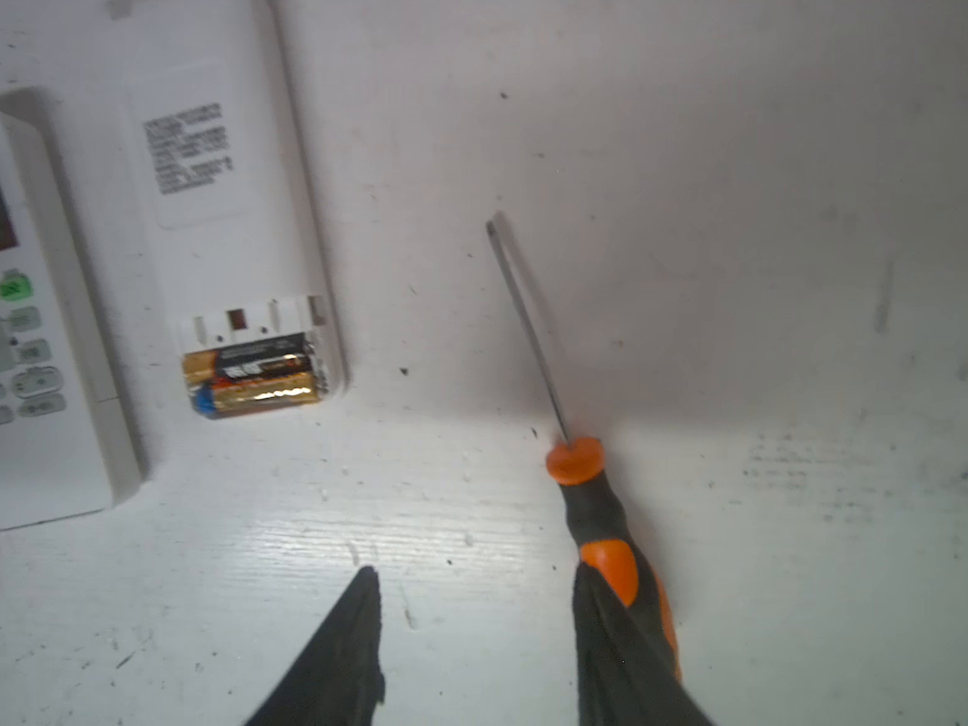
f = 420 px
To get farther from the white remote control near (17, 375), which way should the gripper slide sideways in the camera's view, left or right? right
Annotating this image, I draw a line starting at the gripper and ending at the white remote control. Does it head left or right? left
